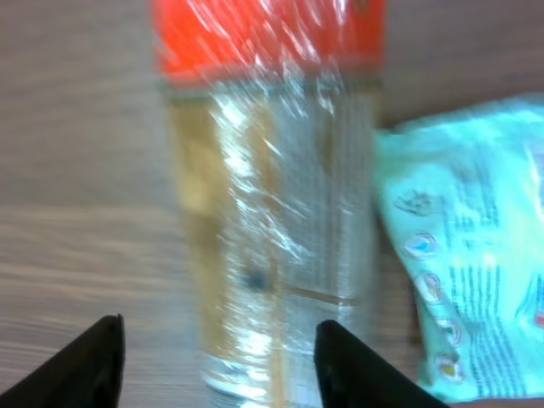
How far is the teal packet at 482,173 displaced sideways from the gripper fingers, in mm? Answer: Roughly 95 mm right for the teal packet at 482,173.
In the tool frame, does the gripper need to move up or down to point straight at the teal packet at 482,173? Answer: In the gripper frame, pointing straight at the teal packet at 482,173 requires the gripper to move up.
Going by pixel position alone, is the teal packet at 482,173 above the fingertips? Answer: Yes.
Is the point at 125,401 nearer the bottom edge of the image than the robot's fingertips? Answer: Yes.
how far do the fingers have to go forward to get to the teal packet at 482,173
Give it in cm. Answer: Estimated 5.5 cm.
